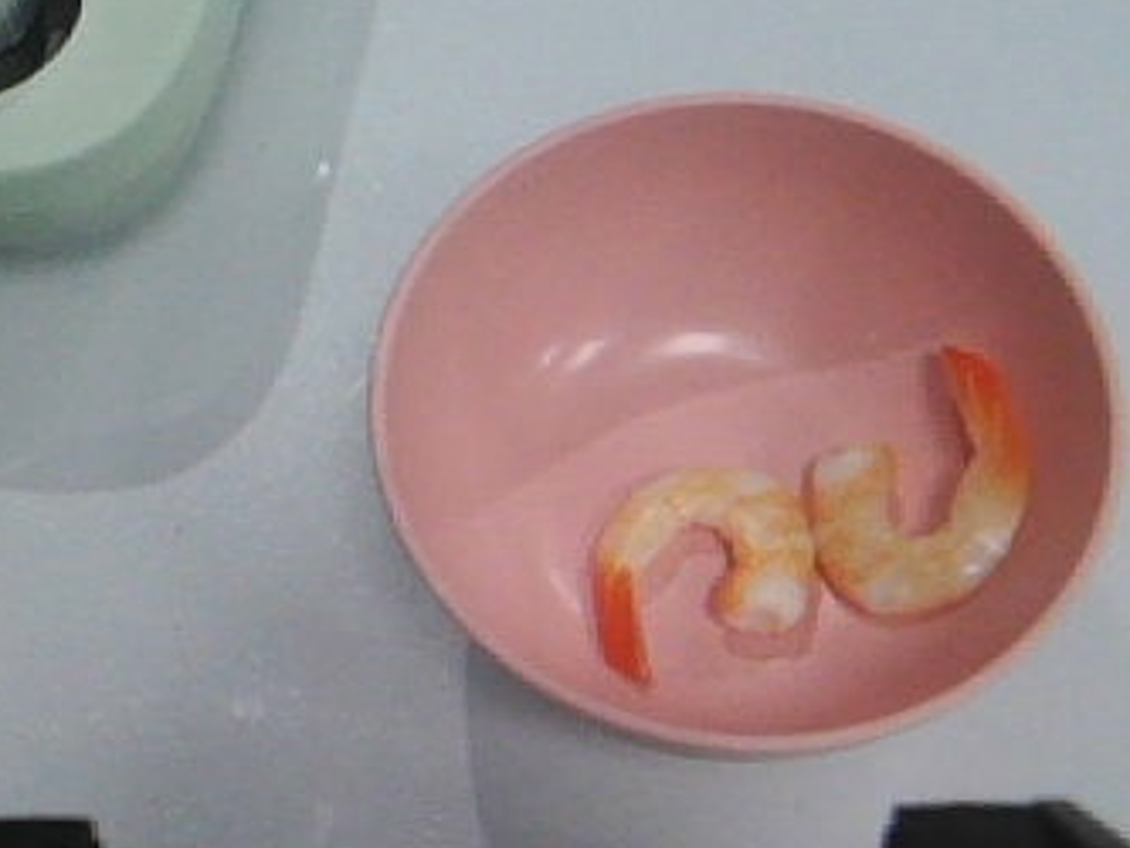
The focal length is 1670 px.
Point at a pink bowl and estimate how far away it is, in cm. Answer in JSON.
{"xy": [697, 283], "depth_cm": 36.1}
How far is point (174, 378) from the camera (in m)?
0.382
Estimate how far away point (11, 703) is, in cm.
35.0
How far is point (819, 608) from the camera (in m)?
0.339
